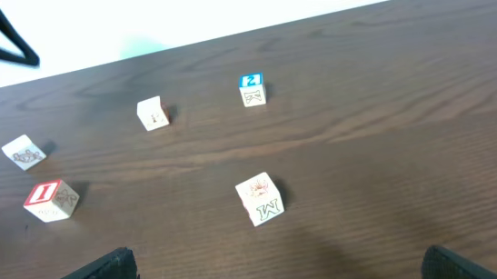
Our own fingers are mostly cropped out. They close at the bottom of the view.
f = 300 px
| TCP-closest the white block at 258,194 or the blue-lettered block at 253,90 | white block |
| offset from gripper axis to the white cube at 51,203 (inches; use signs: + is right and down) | [-8.8, 3.4] |
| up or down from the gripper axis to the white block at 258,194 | down |
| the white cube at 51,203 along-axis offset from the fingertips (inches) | 6.8 |
